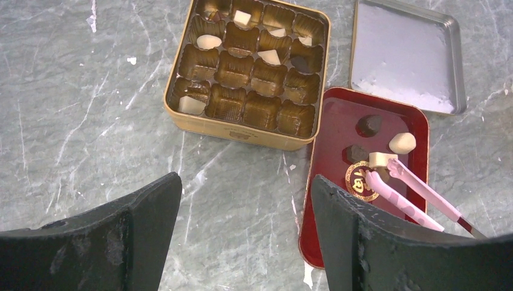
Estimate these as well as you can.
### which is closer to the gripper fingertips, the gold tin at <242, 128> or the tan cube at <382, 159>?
the gold tin

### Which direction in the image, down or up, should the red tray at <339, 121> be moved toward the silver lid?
up

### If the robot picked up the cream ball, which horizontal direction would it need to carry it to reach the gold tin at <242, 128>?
left

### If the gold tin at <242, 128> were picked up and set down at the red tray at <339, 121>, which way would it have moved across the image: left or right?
right

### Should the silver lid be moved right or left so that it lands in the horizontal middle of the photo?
left

